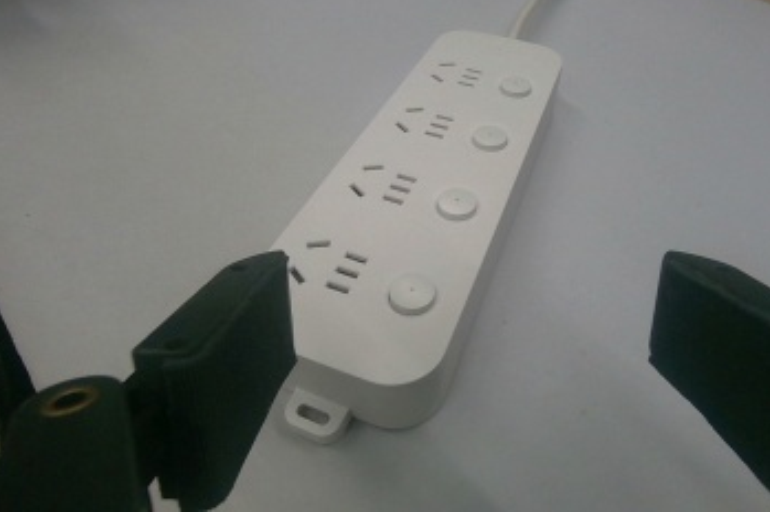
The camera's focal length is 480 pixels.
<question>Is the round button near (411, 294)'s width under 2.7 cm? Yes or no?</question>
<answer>yes</answer>
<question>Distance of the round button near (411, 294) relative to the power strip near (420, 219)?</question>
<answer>about 3.3 cm</answer>
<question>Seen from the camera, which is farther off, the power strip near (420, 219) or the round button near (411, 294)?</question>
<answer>the power strip</answer>
